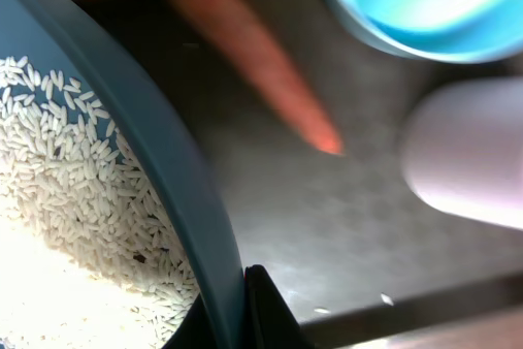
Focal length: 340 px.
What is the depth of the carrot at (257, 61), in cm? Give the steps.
Physical span ≈ 2.4 cm
Edges: (243, 76), (277, 43)
Span in pixels = √((277 - 243)² + (76 - 43)²) = 47 px
Depth = focal length · physical span / span in pixels = 340 · 2.4 / 47 = 17.4 cm
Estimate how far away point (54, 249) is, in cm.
12.1
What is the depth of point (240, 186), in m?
0.198
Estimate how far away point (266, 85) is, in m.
0.173
